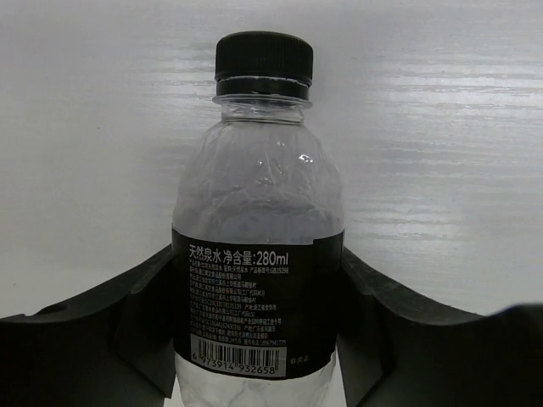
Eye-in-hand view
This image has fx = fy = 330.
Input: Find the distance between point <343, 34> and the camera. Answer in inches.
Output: 4.6
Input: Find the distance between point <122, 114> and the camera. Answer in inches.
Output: 5.1
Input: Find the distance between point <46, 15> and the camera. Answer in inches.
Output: 4.7
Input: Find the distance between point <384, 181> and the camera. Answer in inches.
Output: 5.3
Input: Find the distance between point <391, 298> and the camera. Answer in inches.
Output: 3.1
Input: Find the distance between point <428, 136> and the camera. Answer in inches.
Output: 5.0
